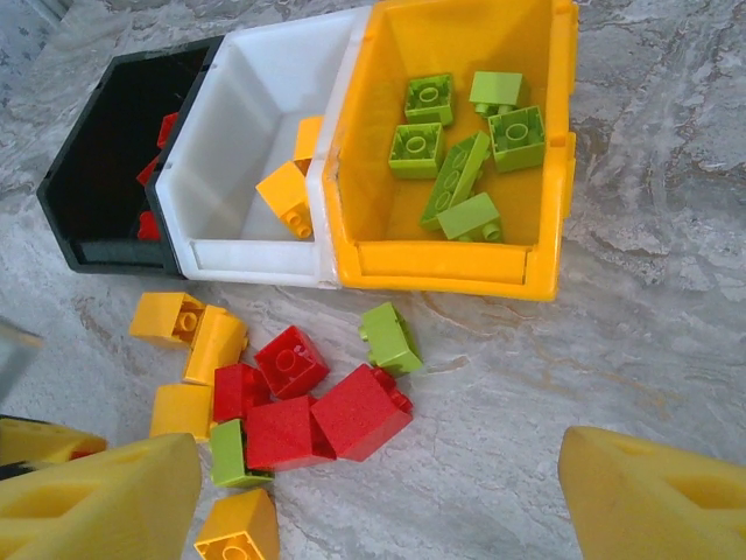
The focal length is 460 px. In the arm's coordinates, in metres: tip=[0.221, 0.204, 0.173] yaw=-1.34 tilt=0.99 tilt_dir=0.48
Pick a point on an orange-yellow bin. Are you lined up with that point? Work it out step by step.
Orange-yellow bin: at (443, 263)
Where the gripper would land if it went straight down: (493, 495)
Error right in the picture: about -0.006 m
Error up in the picture: about 0.111 m
Picture right, in the arm's axes = (cos(yaw), sin(yaw)) = (cos(-1.34), sin(-1.34)) = (0.229, -0.973)
Picture up, in the arm's axes = (-sin(yaw), cos(yaw)) = (0.973, 0.229)
Move = error right * picture right + error up * picture up = -0.006 * (0.229, -0.973) + 0.111 * (0.973, 0.229) = (0.107, 0.031) m
Target = tip + move = (0.221, 0.204) + (0.107, 0.031) = (0.328, 0.235) m
Length of the move = sqrt(0.107^2 + 0.031^2) = 0.111 m
Lined up (within 0.02 m)? 0.111 >= 0.02, so no
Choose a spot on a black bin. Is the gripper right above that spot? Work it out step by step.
Black bin: at (70, 210)
Where the gripper would land if it went straight down: (493, 495)
Error right in the picture: about -0.285 m
Error up in the picture: about 0.205 m
Picture right, in the arm's axes = (cos(yaw), sin(yaw)) = (cos(-1.34), sin(-1.34)) = (0.229, -0.973)
Picture up, in the arm's axes = (-sin(yaw), cos(yaw)) = (0.973, 0.229)
Move = error right * picture right + error up * picture up = -0.285 * (0.229, -0.973) + 0.205 * (0.973, 0.229) = (0.134, 0.324) m
Target = tip + move = (0.221, 0.204) + (0.134, 0.324) = (0.355, 0.528) m
Length of the move = sqrt(0.134^2 + 0.324^2) = 0.351 m
Lined up (within 0.02 m)? 0.351 >= 0.02, so no
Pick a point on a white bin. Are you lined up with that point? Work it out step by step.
White bin: at (251, 251)
Where the gripper would land if it went straight down: (493, 495)
Error right in the picture: about -0.125 m
Error up in the picture: about 0.142 m
Picture right, in the arm's axes = (cos(yaw), sin(yaw)) = (cos(-1.34), sin(-1.34)) = (0.229, -0.973)
Picture up, in the arm's axes = (-sin(yaw), cos(yaw)) = (0.973, 0.229)
Move = error right * picture right + error up * picture up = -0.125 * (0.229, -0.973) + 0.142 * (0.973, 0.229) = (0.110, 0.154) m
Target = tip + move = (0.221, 0.204) + (0.110, 0.154) = (0.331, 0.358) m
Length of the move = sqrt(0.110^2 + 0.154^2) = 0.189 m
Lined up (within 0.02 m)? 0.189 >= 0.02, so no
